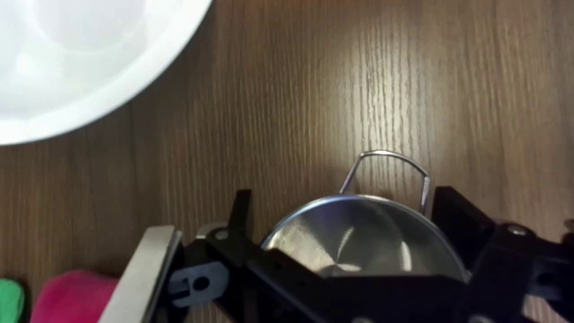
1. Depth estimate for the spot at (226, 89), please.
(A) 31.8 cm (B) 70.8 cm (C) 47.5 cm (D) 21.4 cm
(D) 21.4 cm
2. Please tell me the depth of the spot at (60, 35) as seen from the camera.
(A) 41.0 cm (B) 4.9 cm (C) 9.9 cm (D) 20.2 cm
(D) 20.2 cm
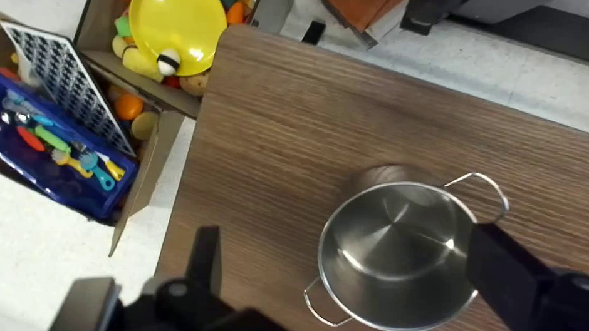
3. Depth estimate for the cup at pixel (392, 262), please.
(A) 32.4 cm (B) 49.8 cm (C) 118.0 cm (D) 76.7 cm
(A) 32.4 cm
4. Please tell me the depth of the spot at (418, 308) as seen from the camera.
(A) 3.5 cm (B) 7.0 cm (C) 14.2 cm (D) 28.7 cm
(D) 28.7 cm
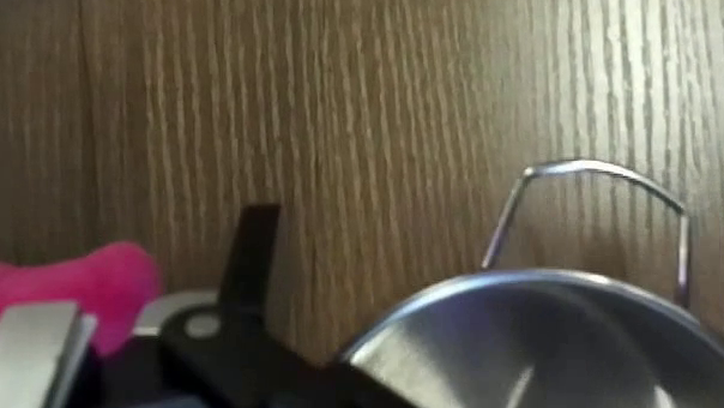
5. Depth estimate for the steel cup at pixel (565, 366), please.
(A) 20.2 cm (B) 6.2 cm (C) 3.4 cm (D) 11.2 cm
(A) 20.2 cm
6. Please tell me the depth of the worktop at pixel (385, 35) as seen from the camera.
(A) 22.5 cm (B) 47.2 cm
(A) 22.5 cm
